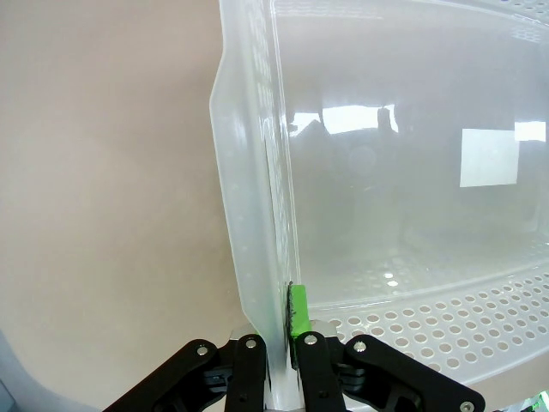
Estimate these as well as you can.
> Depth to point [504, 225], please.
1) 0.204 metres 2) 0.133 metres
1
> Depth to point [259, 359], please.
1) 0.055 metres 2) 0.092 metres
2
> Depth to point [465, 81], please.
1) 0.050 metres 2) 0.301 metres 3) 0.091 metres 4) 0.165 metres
4
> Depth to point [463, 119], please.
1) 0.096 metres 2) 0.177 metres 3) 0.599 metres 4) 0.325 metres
2
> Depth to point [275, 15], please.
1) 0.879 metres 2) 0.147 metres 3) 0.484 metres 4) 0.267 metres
2
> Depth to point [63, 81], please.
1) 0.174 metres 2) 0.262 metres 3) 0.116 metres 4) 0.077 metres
1
